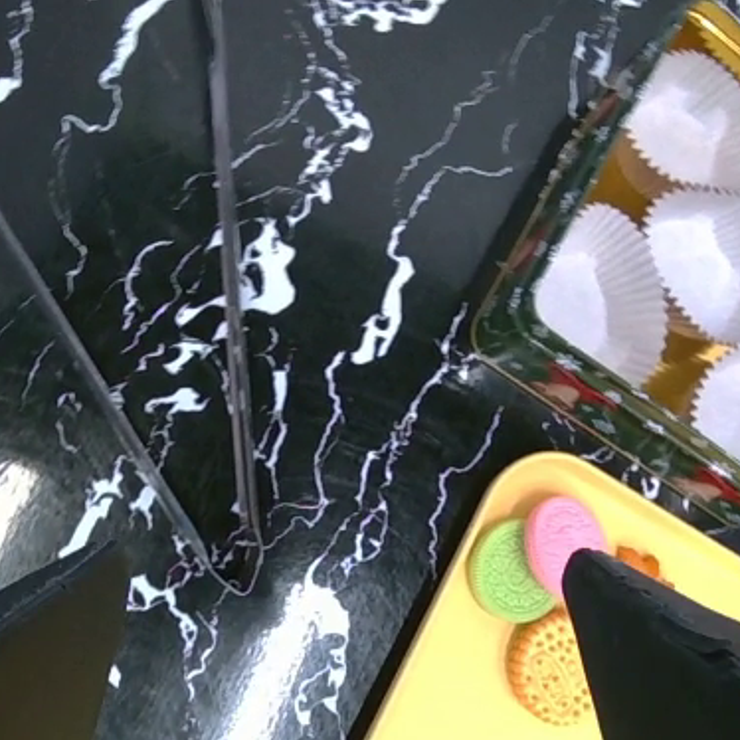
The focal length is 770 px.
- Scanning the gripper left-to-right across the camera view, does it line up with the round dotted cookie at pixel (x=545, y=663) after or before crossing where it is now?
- After
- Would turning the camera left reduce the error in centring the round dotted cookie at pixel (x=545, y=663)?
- No
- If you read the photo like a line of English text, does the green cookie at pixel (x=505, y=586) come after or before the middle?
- After
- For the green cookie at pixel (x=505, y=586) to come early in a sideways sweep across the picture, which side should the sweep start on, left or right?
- Right
